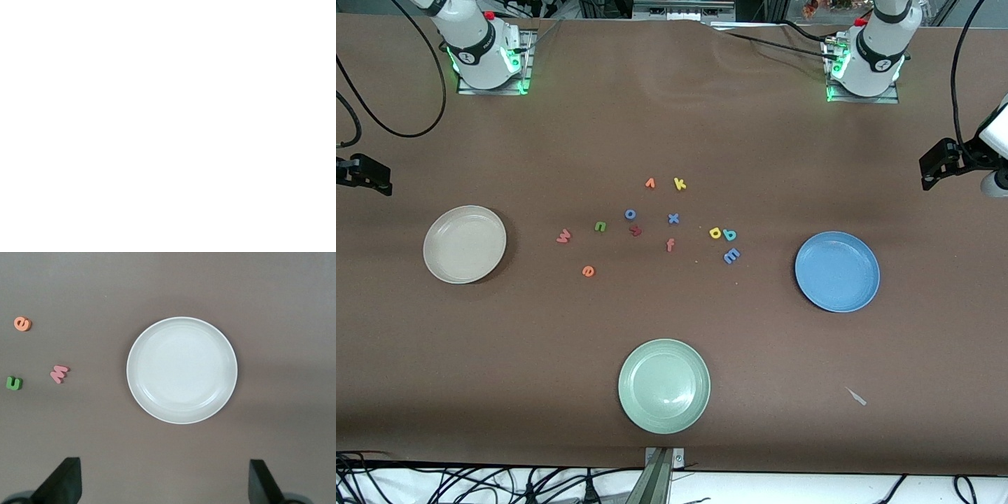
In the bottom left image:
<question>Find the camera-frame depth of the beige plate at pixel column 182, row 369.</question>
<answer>about 53.2 centimetres</answer>
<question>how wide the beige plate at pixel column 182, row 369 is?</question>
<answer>about 20.0 centimetres</answer>
